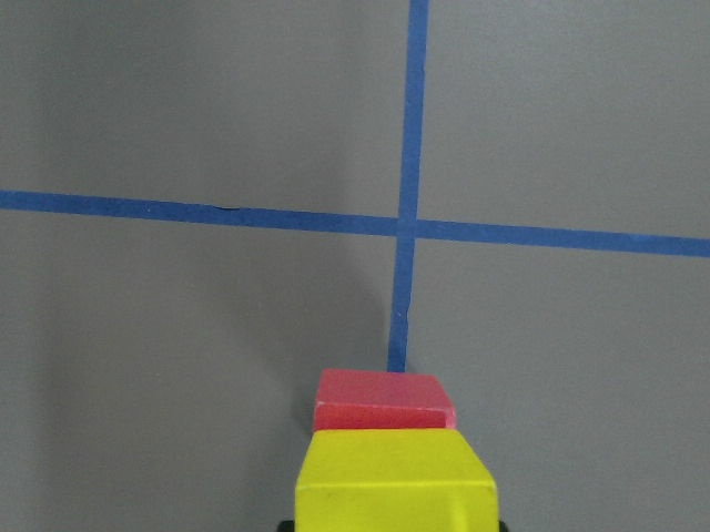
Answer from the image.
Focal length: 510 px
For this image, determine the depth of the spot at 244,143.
270 millimeters.
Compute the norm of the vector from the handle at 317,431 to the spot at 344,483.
I'd need a view that shows the handle, and this one doesn't.
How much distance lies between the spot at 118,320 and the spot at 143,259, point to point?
That's roughly 36 millimeters.
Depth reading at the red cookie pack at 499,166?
This photo doesn't show any red cookie pack.
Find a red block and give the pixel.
383,400
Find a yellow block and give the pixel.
395,483
